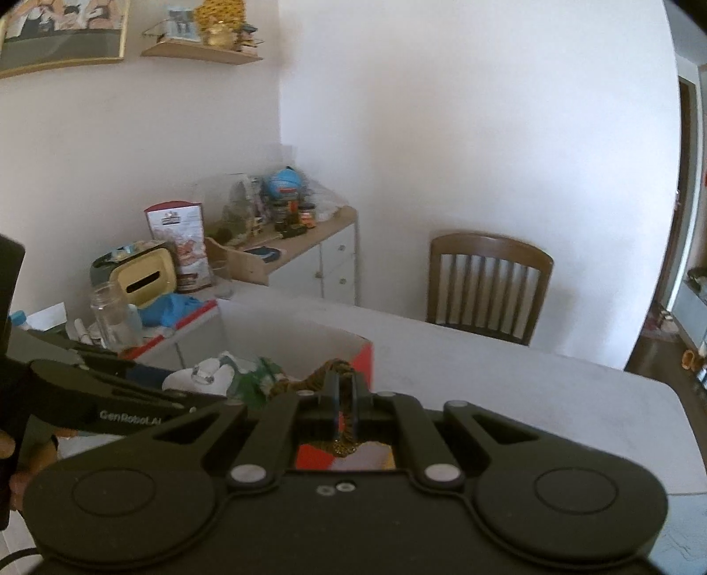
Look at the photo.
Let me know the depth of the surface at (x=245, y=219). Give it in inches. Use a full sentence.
Measured from the camera, the surface at (x=245, y=219) is 40.5 inches away.
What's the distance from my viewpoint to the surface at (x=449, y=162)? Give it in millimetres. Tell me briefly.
The surface at (x=449, y=162) is at a depth of 1057 millimetres.
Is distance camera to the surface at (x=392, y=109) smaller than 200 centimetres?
Yes.
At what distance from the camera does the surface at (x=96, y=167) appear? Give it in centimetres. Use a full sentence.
The surface at (x=96, y=167) lies at roughly 60.4 centimetres from the camera.
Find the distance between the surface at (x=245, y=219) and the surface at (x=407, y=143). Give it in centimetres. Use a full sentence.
In the real scene, the surface at (x=245, y=219) and the surface at (x=407, y=143) are separated by 63.7 centimetres, point to point.
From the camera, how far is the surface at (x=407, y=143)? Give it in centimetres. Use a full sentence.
Seen from the camera, the surface at (x=407, y=143) lies at a depth of 108.5 centimetres.
